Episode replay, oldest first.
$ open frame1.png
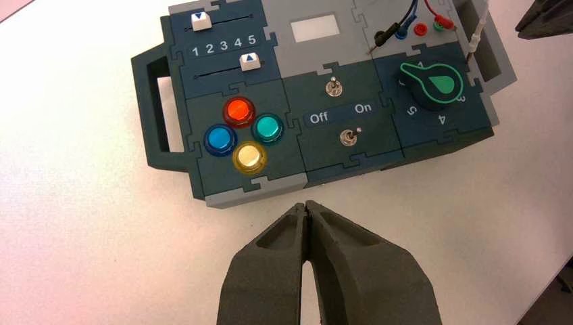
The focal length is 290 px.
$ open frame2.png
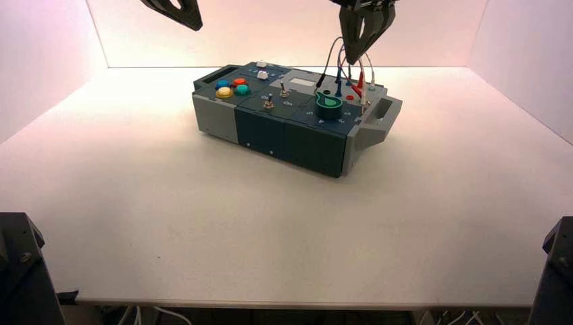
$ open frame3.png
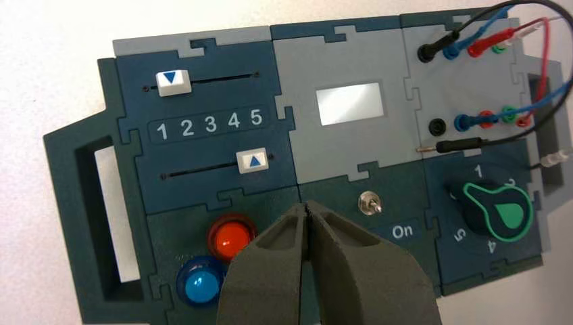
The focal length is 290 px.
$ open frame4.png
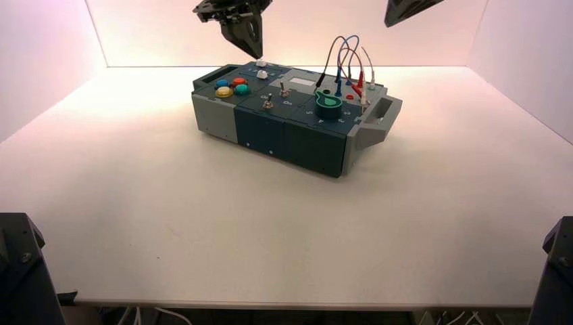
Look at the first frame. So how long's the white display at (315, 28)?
The longest visible dimension of the white display at (315, 28) is 4.9 centimetres.

